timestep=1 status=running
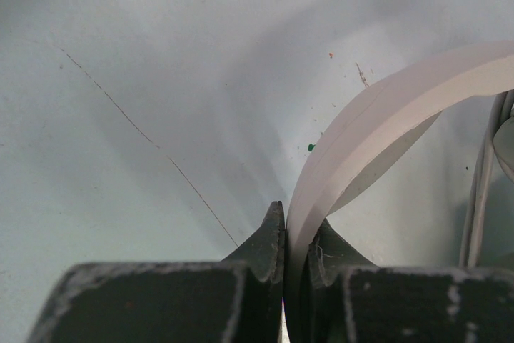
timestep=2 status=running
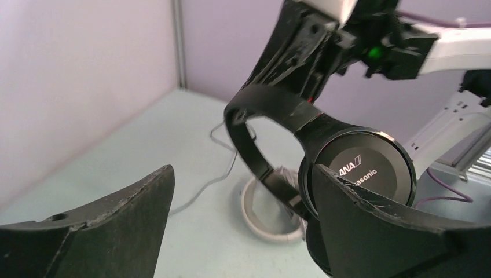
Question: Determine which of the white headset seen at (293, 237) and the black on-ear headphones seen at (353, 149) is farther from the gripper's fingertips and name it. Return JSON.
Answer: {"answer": "white headset"}

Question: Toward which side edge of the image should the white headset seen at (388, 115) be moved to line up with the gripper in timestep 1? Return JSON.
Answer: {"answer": "left"}

